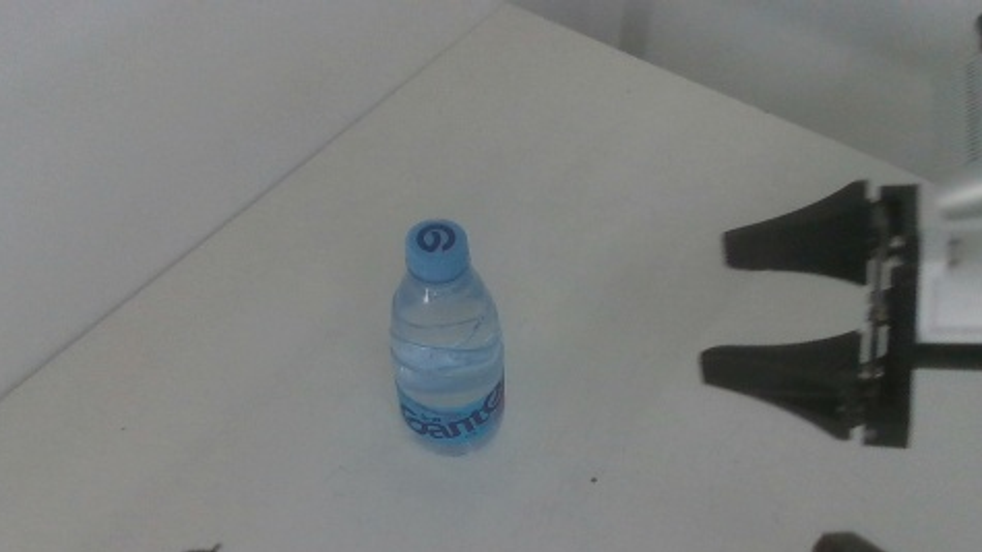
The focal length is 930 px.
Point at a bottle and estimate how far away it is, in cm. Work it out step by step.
Pixel: (445, 340)
Edges: (389, 332), (501, 332)
Apparent size = 501 - 389 = 112 px
Physical size ≈ 6.3 cm
Distance from the camera = focal length · physical size / apparent size = 930 · 6.3 / 112 = 52.3 cm
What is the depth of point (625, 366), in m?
0.62
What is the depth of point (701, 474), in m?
0.57
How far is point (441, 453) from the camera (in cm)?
58.2
